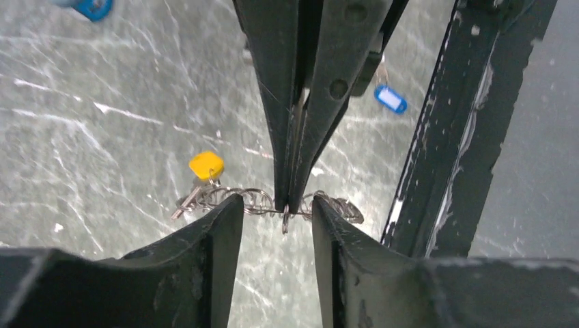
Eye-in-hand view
Carrying the blue-tagged key at column 388, row 98 to the yellow-tagged key at column 205, row 163 means a horizontal move to the left in the frame.
In image terms, the vertical direction the yellow-tagged key at column 205, row 163 must move to reach the blue-tagged key at column 388, row 98 is up.
